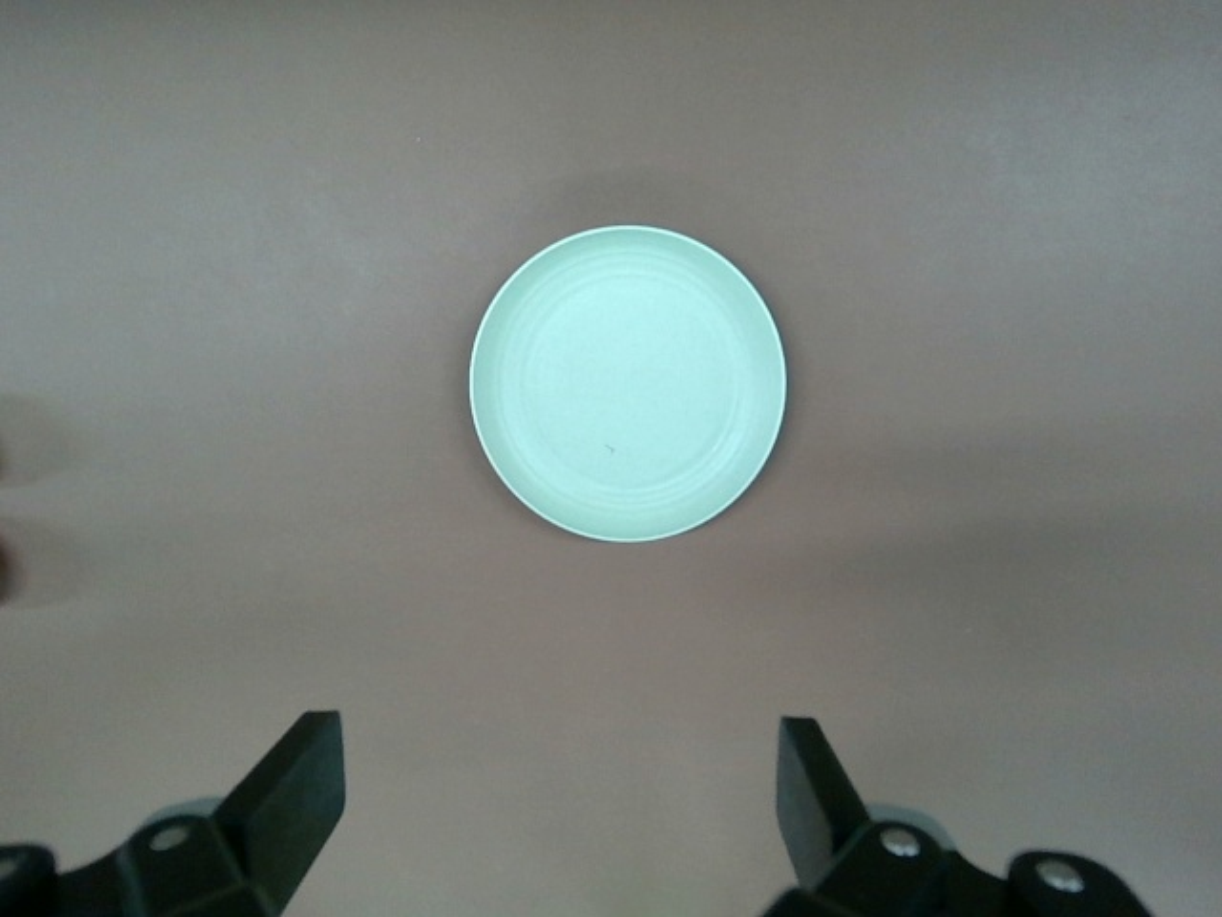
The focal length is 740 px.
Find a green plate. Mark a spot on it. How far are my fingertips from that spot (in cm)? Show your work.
Where the fingertips would meet: pixel (567, 730), depth: about 16.4 cm
Green plate: pixel (631, 362), depth: about 54.5 cm
Forward = object depth - fingertip depth = 54.5 - 16.4 = 38.1 cm
Right of the fingertips: about 2.2 cm
Down from the fingertips: about -13.3 cm
Total distance = sqrt(forward^2 + right^2 + down^2) = sqrt(38.1^2 + 2.2^2 + (-13.3)^2) = 40.4 cm
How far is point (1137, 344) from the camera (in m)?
0.531
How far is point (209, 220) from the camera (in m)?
0.544
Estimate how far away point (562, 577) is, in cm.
58.0
